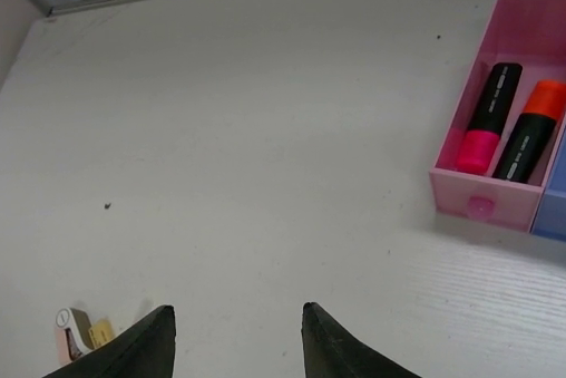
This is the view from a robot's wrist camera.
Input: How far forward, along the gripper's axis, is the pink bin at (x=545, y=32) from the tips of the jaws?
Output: 284 millimeters
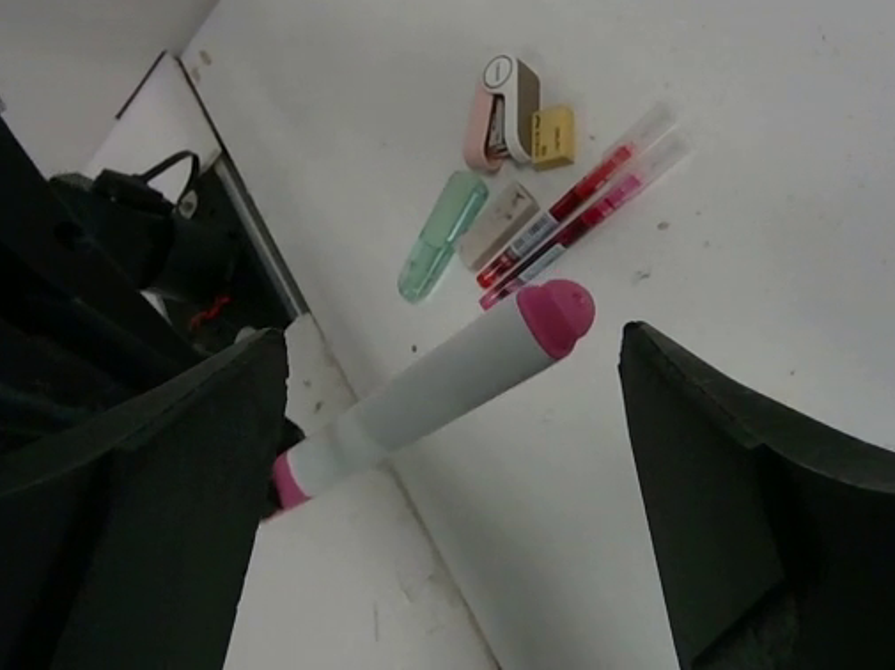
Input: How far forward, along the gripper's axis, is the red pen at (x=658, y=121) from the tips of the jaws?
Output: 205 millimeters
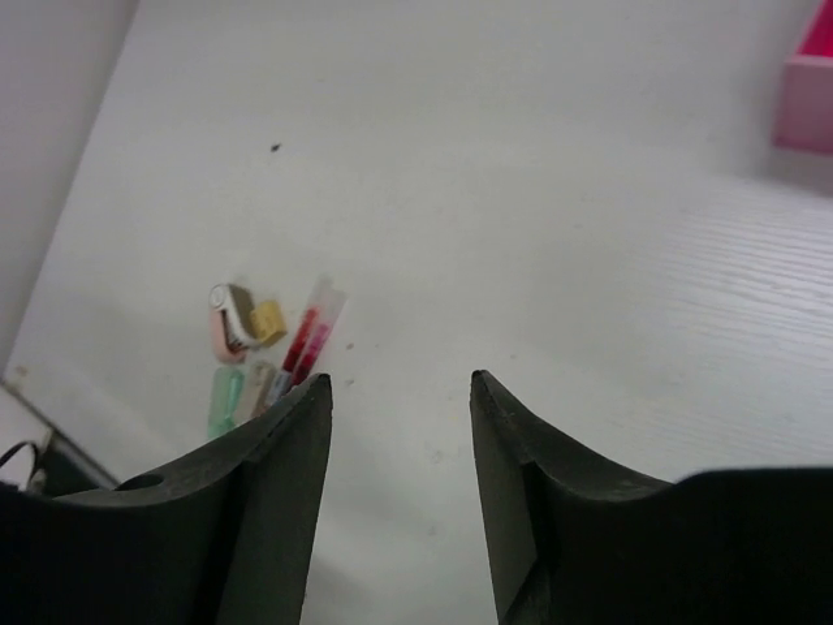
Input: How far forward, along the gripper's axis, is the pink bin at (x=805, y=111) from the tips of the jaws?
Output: 142 millimeters
